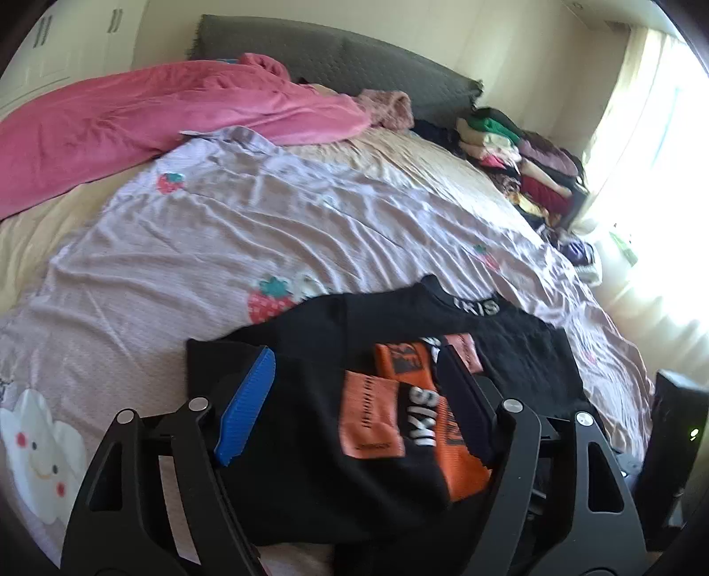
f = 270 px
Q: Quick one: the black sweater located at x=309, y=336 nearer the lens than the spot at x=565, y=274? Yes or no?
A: Yes.
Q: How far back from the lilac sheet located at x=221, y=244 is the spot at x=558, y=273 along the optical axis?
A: Around 293 mm.
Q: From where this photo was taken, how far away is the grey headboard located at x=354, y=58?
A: Around 1397 mm.
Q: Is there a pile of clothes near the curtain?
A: Yes, clothes are piled up near the curtain on the right.
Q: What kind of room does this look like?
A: A bedroom
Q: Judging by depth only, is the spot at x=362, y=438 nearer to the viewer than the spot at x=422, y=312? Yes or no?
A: Yes.
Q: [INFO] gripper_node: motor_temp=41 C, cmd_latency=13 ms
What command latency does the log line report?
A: 13 ms
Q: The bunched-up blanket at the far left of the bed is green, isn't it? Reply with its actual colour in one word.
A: Pink
